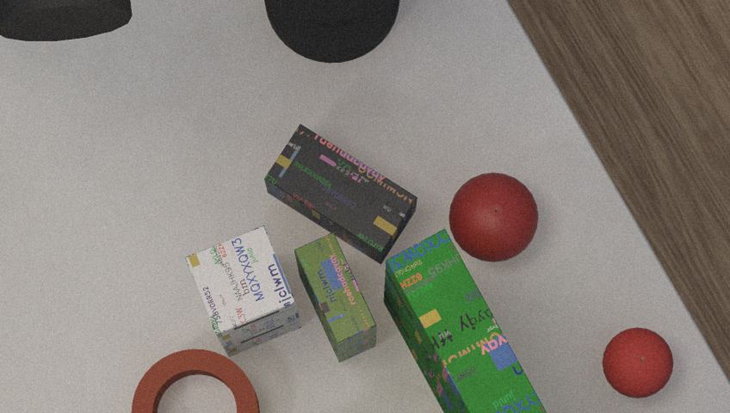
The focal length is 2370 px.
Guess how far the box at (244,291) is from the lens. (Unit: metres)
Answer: The estimated depth of the box at (244,291) from the camera is 2.01m.
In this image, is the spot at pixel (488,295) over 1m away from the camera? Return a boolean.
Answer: true
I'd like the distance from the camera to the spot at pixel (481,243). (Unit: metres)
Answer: The spot at pixel (481,243) is at a depth of 2.15m.
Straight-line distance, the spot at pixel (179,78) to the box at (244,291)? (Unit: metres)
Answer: Going straight from the spot at pixel (179,78) to the box at (244,291) covers 0.31m.
